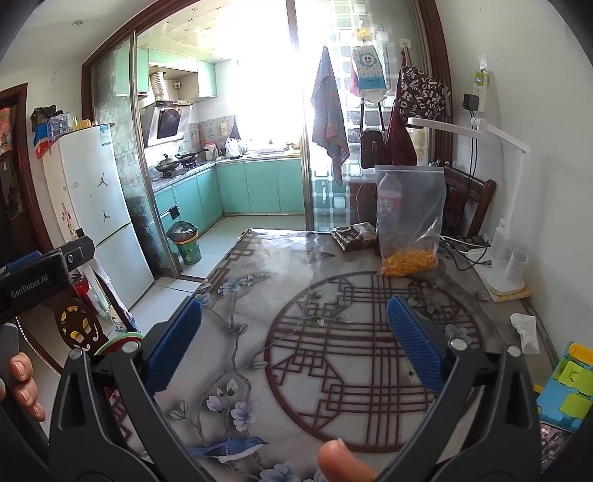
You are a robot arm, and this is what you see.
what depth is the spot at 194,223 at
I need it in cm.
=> The depth is 245.9 cm.
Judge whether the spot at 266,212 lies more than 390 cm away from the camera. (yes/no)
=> No
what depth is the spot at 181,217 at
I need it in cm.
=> It's 221.8 cm away.
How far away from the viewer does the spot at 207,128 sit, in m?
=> That's 3.099 m.
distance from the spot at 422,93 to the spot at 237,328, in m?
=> Just about 1.057 m.
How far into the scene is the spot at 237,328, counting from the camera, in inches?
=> Close to 16.8 in.
